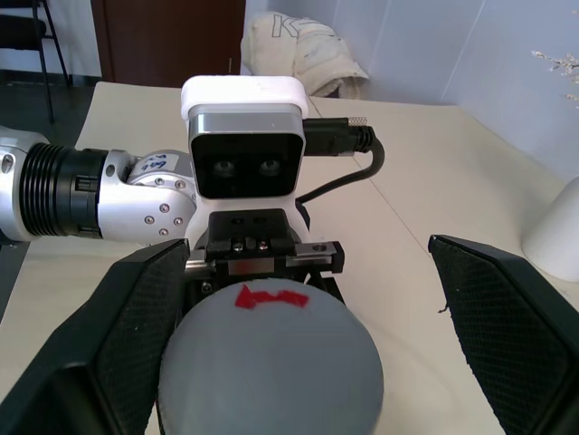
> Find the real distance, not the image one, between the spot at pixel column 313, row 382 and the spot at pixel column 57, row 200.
7.1 in
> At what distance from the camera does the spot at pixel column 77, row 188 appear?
7.5 in
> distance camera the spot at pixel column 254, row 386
2.7 in
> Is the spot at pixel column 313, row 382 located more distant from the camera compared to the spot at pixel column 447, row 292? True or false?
False
